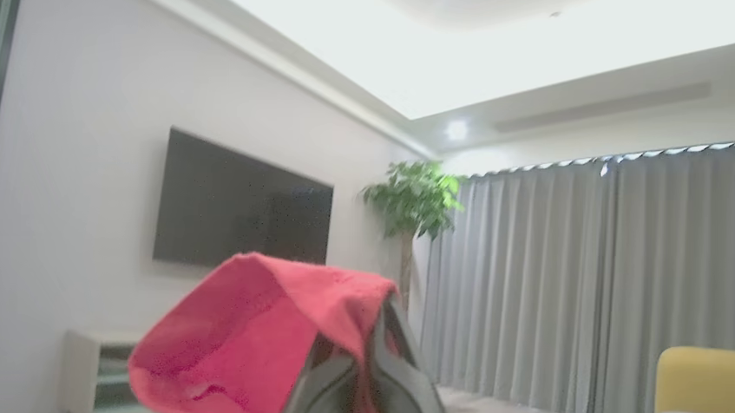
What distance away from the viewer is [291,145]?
3070 millimetres

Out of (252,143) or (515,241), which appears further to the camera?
(515,241)

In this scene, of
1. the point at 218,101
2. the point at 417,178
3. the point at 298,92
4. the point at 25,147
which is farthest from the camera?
the point at 417,178

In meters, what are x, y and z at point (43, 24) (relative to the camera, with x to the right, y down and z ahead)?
(-1.496, -0.839, 2.041)

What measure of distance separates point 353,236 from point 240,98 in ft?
4.327

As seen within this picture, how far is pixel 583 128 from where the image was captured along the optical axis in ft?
12.055

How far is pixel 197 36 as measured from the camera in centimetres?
263.0

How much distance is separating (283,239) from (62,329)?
131.4cm

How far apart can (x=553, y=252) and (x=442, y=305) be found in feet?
3.725

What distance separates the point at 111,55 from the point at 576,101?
305.4 cm

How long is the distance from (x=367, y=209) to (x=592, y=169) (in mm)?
1856

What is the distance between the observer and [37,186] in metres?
1.931

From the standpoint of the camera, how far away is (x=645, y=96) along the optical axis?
10.373 ft

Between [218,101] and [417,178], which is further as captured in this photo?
[417,178]

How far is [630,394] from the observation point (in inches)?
115.97

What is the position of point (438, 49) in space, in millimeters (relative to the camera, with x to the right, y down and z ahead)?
(490, -1073, 3140)

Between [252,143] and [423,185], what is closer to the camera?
[252,143]

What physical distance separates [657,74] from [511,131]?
1237 millimetres

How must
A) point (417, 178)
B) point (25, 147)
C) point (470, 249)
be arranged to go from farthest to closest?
point (470, 249) → point (417, 178) → point (25, 147)

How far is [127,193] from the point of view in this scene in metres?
2.210

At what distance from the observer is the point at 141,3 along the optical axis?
2398 mm

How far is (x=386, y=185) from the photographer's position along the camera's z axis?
11.825 ft

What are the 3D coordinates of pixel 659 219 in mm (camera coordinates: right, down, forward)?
(2150, 100, 3170)
